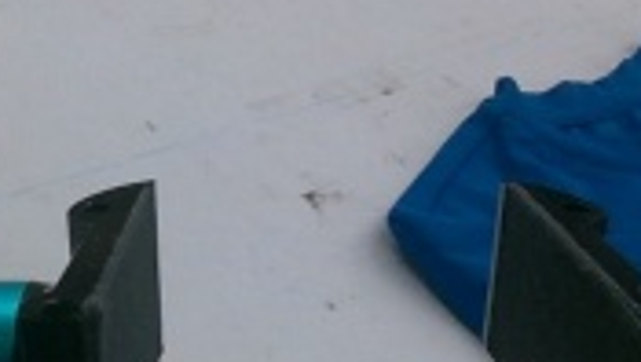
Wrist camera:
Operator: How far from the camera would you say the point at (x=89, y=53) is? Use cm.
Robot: 28.4
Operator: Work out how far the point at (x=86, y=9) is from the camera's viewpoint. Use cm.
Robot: 30.7
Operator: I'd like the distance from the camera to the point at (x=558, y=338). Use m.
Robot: 0.094
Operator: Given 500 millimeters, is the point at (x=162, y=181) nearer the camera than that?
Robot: Yes.
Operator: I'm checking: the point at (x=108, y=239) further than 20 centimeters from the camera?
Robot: No.
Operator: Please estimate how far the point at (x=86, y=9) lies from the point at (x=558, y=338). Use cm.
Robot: 25.8
